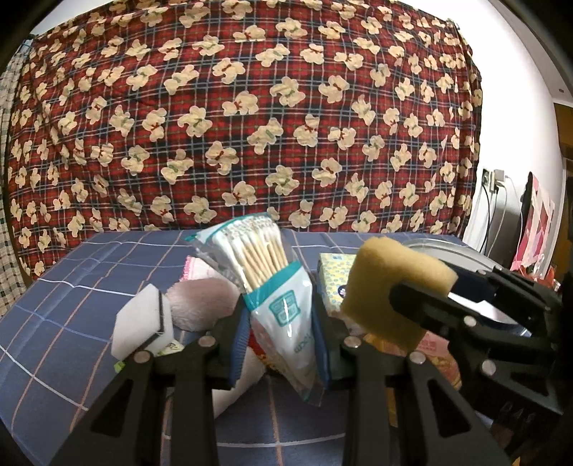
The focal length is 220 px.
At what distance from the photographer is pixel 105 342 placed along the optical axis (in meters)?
0.169

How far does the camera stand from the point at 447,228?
0.634 metres

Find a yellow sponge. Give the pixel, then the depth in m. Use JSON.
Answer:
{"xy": [387, 285], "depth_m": 0.113}

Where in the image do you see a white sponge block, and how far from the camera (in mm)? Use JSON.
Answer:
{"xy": [141, 319], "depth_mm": 139}

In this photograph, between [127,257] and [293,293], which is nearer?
[293,293]

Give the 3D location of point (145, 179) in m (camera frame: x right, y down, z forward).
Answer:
(-0.309, -0.150, 0.415)

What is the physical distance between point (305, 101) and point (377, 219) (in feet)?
1.220

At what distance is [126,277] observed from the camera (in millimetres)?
292

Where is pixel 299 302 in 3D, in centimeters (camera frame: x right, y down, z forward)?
(1.0, 2.9, 10.9)

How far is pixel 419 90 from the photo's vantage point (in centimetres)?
42.9

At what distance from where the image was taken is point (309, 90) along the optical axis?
392 mm

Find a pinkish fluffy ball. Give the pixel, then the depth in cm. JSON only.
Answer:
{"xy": [202, 303], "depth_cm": 18.6}

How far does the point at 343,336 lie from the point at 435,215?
0.730 m

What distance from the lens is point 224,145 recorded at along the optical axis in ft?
1.371

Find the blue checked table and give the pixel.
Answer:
[72, 287]

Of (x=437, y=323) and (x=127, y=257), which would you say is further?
(x=127, y=257)

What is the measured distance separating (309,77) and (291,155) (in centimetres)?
19.3

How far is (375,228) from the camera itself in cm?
59.2

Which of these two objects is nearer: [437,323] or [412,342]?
[437,323]

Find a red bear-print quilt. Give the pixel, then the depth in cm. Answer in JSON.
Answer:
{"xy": [251, 107], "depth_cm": 39.2}

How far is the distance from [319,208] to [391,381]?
19.66 inches

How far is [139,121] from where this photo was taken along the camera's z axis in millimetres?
354
